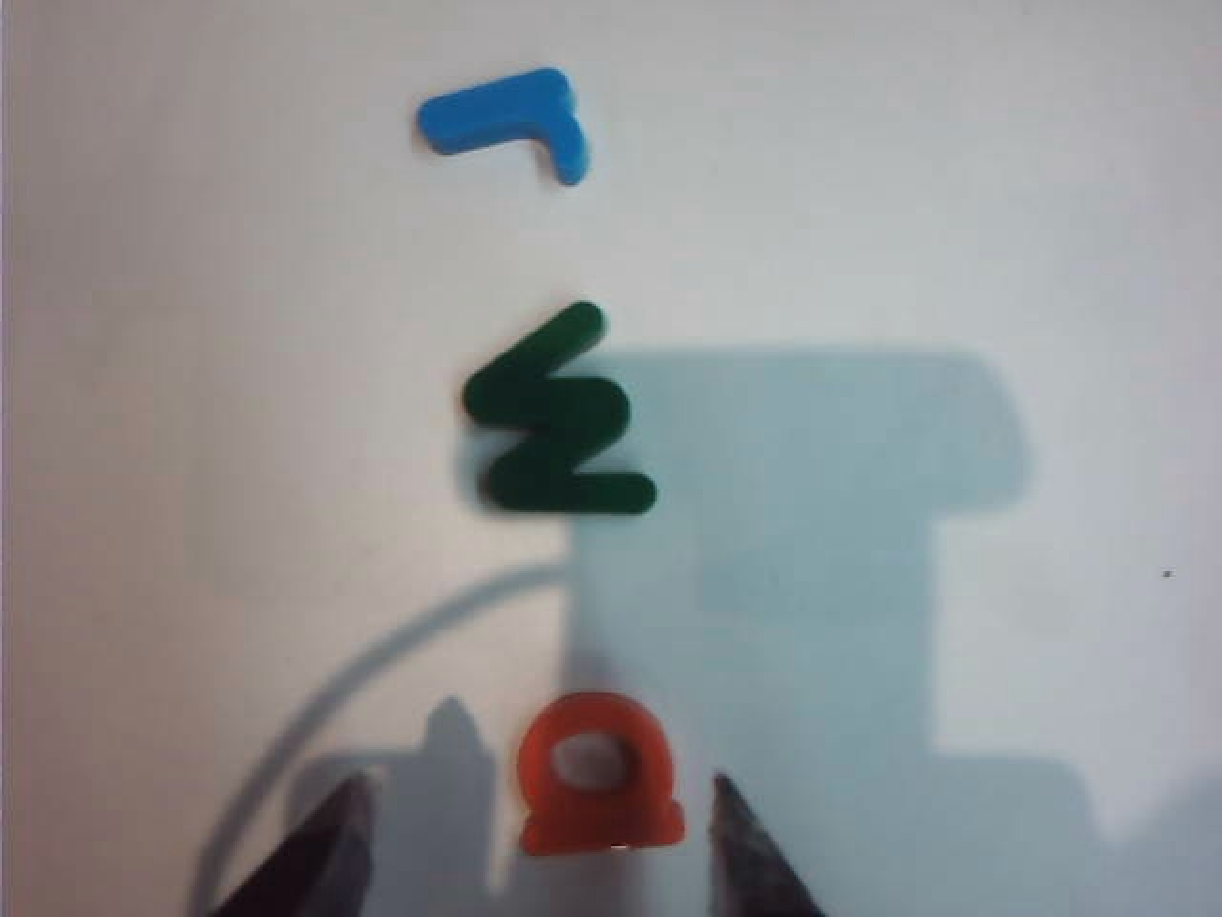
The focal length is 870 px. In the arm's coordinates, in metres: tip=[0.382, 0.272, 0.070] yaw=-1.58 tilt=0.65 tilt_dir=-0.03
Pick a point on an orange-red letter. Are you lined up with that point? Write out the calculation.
Orange-red letter: pixel (598, 770)
Spot straight below the gripper: (558, 733)
Error right in the picture ≈ 0.005 m
Error up in the picture ≈ -0.005 m
Picture right, in the arm's axes = (cos(yaw), sin(yaw)) = (cos(-1.58), sin(-1.58)) = (-0.009, -1.000)
Picture up, in the arm's axes = (-sin(yaw), cos(yaw)) = (1.000, -0.009)
Move = error right · picture right + error up · picture up = 0.005 · (-0.009, -1.000) + (-0.005) · (1.000, -0.009) = (-0.005, -0.005) m
New position = tip + move = (0.382, 0.272) + (-0.005, -0.005) = (0.377, 0.267) m
Distance to move = √((-0.005)² + (-0.005)²) = 0.007 m
Lined up (within 0.02 m)? 0.007 < 0.02, so yes
